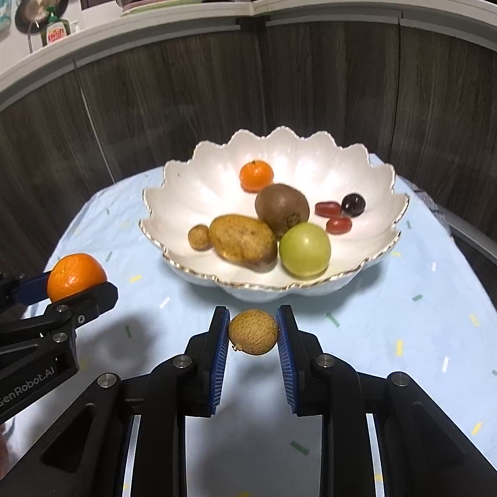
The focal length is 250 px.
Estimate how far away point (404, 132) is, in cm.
35.4
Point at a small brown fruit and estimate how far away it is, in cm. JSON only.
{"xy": [252, 331], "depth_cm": 10.2}
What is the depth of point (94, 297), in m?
0.12
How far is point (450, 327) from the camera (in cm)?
17.0
